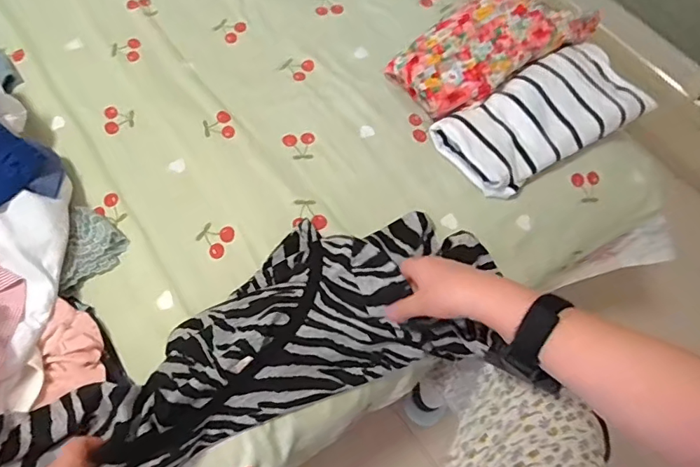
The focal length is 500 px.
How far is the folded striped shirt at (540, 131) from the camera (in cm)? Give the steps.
Endpoints: (457, 169), (615, 72)
Physical size: about 25.7 cm
Size in the image = sqrt((615 - 457)^2 + (169 - 72)^2) = 185 px
Distance = focal length * physical size / size in the image = 500 * 25.7 / 185 = 69.5 cm
